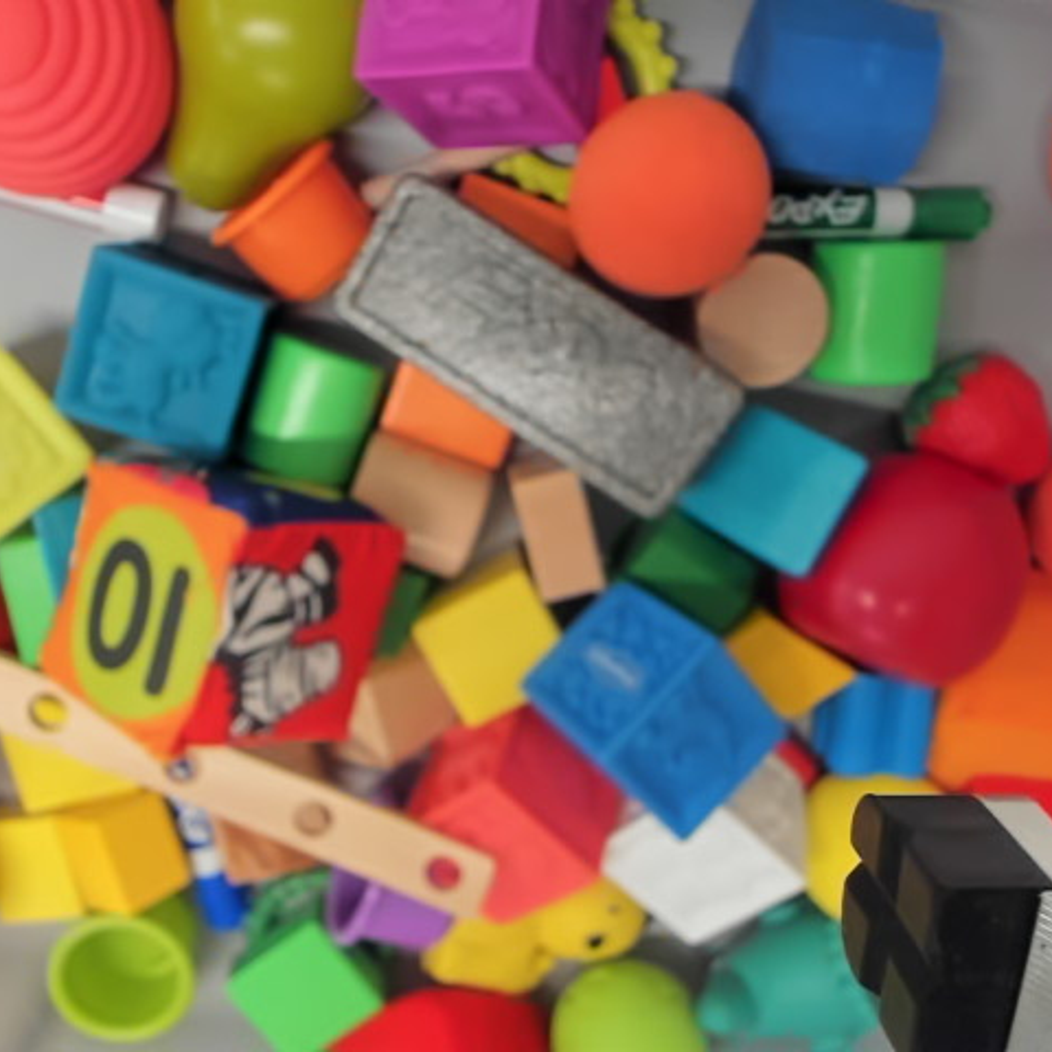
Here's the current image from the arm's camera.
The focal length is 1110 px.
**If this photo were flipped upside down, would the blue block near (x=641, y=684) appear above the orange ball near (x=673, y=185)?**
yes

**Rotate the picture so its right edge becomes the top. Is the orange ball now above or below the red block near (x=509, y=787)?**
above

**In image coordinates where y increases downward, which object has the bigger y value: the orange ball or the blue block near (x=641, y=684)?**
the blue block

